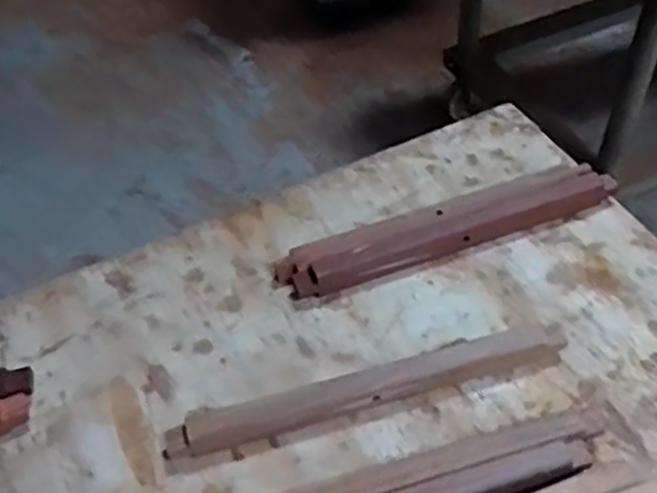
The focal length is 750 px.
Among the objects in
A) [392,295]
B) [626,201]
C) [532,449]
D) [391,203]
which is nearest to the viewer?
[532,449]

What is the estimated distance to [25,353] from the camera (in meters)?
0.644

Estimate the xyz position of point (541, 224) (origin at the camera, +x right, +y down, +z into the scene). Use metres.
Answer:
(0.200, -0.021, 0.700)

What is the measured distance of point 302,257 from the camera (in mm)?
670

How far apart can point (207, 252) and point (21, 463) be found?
0.776 ft

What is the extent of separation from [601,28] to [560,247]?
168.8 cm

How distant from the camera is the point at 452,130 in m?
0.801

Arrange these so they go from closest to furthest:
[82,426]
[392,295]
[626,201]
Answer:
[82,426] < [392,295] < [626,201]

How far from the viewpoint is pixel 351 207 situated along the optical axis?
0.735 m

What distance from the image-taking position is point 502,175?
29.49 inches

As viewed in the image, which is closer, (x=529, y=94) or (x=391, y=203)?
(x=391, y=203)

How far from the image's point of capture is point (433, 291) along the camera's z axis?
65.8cm

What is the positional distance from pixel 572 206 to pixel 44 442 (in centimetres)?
50.4

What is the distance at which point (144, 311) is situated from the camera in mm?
671

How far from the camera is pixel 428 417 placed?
57.8 cm

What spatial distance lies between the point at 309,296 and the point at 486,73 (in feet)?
4.898

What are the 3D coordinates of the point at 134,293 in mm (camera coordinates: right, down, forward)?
(-175, 43, 682)

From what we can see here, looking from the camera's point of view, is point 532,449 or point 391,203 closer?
point 532,449

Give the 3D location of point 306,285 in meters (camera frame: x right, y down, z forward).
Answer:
(-0.020, 0.034, 0.662)

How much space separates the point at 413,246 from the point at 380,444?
0.188 m

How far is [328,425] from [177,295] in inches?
7.55

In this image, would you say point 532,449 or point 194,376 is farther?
point 194,376

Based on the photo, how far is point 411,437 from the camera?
1.871 feet
